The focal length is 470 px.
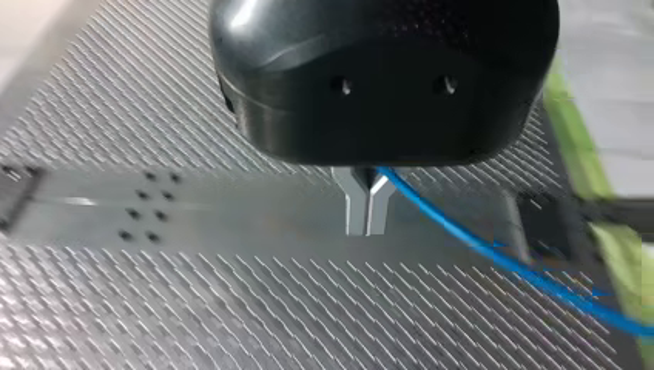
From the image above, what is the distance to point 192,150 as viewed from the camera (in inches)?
23.84

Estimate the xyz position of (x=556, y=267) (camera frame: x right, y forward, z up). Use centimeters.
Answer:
(24.7, 51.9, -7.5)

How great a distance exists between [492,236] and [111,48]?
24.86 inches

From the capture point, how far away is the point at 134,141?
61.1 centimetres

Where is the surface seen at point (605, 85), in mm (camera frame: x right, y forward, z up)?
(432, 743, 180)

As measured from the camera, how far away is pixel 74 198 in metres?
0.547

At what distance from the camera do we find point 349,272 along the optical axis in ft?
1.650

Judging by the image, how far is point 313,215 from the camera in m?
0.548

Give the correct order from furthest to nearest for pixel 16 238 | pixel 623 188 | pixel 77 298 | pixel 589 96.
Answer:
pixel 589 96
pixel 623 188
pixel 16 238
pixel 77 298

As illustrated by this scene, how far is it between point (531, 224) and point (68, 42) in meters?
0.732

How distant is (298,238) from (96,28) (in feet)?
1.755

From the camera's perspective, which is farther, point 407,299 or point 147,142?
point 147,142

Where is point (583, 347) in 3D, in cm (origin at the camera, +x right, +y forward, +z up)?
(24.8, 46.3, -14.6)

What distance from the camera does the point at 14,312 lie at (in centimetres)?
45.4

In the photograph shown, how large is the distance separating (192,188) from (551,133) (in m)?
0.492

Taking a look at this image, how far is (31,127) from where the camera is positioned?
24.33 inches

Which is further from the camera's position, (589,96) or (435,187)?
(589,96)

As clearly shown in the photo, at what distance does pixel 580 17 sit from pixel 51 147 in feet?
2.987

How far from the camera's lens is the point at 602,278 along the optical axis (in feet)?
1.685

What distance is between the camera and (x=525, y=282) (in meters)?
0.507

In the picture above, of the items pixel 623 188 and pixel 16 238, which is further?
pixel 623 188

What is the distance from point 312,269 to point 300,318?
0.190 ft

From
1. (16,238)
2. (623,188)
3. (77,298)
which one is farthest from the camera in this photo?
(623,188)
